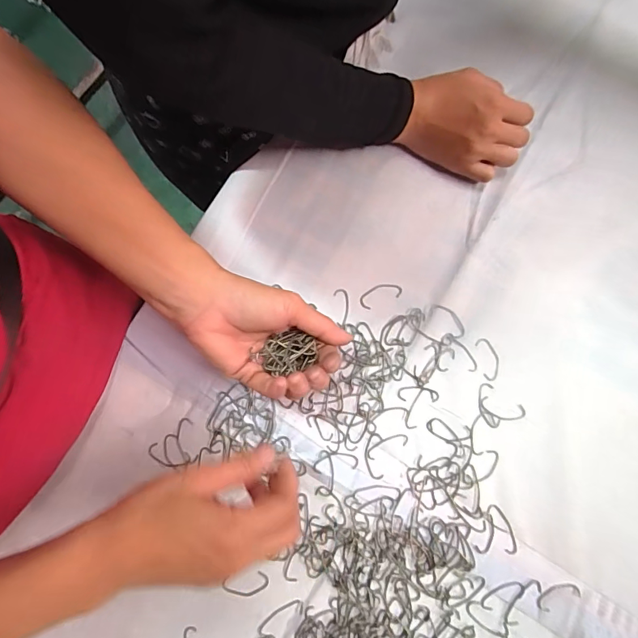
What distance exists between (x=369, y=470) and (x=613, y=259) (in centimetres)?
29.9

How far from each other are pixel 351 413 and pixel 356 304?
9.8 cm

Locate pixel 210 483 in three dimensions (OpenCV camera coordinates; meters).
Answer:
(-0.066, 0.100, 0.250)

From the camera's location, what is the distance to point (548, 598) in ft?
1.101

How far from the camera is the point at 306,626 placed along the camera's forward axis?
0.331 m

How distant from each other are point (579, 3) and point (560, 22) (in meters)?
0.033

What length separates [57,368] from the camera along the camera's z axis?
0.300 m

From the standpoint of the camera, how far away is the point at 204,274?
0.933 feet

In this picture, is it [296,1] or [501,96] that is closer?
[296,1]

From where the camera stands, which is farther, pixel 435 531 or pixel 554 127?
pixel 554 127

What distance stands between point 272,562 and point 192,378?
0.553 feet

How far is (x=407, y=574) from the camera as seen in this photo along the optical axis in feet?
1.114

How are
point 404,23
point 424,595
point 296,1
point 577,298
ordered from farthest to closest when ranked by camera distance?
point 404,23, point 577,298, point 424,595, point 296,1

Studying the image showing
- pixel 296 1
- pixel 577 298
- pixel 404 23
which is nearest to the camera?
pixel 296 1

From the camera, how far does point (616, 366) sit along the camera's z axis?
373 millimetres

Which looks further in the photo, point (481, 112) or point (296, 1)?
point (481, 112)

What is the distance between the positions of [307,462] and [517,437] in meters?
0.184

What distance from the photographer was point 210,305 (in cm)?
28.1

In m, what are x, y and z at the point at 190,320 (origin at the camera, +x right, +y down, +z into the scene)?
(-0.088, 0.001, 0.282)

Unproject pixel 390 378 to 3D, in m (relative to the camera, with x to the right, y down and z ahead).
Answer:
(0.064, 0.053, 0.366)

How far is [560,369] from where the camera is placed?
1.218 feet

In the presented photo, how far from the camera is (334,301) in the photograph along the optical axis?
1.247 ft

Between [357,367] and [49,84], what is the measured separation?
0.982 ft
